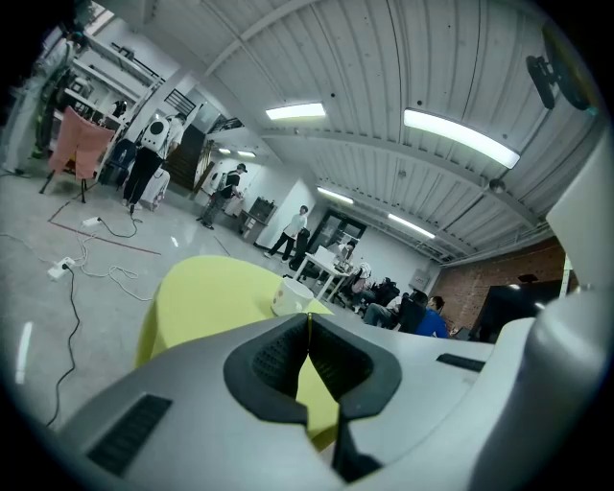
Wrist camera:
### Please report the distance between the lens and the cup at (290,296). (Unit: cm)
Maybe 36.3 cm.

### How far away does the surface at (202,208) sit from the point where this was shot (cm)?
Depth: 372.1 cm.

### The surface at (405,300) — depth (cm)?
The camera is 187.3 cm from the surface at (405,300).

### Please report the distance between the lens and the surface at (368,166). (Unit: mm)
2875 mm, roughly.

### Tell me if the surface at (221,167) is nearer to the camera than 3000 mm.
no

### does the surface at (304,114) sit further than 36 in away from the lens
yes

